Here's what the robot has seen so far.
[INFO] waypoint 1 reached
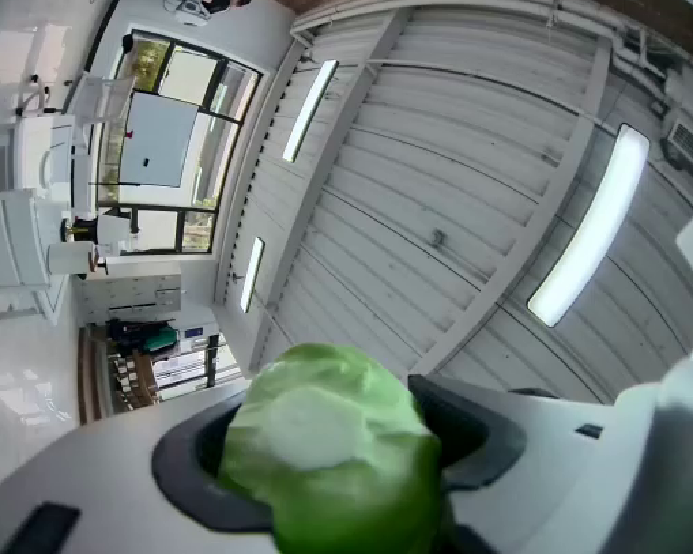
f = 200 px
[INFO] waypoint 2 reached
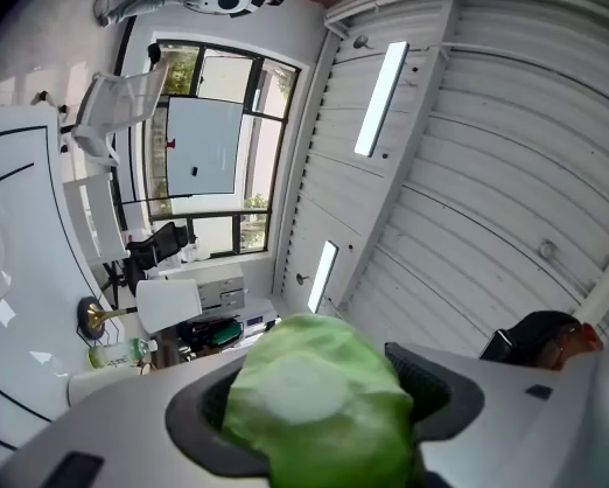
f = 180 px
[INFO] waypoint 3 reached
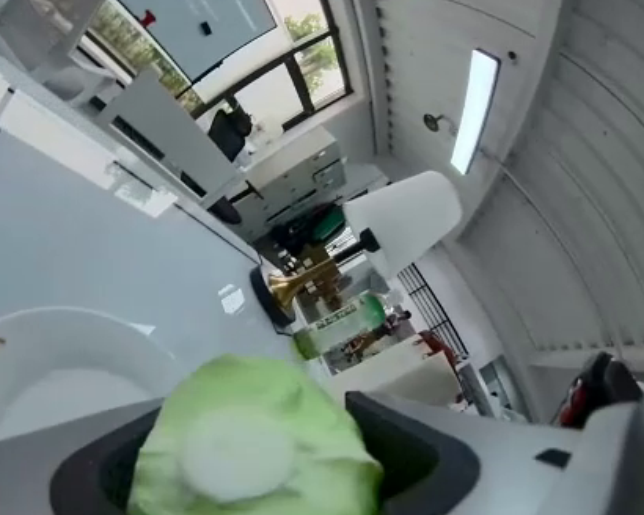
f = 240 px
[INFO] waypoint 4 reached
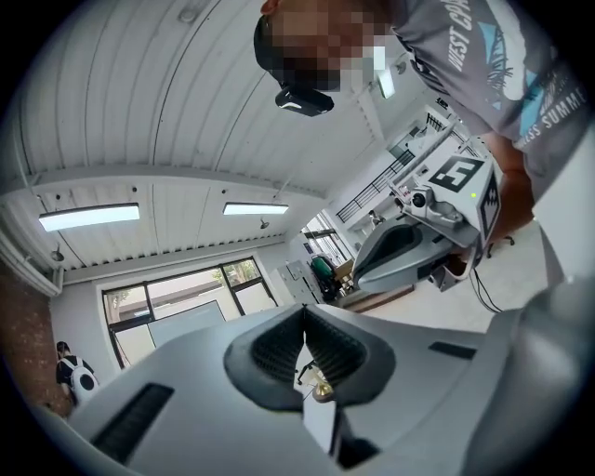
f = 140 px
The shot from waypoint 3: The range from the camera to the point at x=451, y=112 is 2.2 m.
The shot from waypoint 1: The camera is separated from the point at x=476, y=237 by 1.3 m.
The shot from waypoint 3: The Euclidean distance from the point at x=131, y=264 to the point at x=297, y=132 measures 3.1 m.
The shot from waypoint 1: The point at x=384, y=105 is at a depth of 1.6 m.
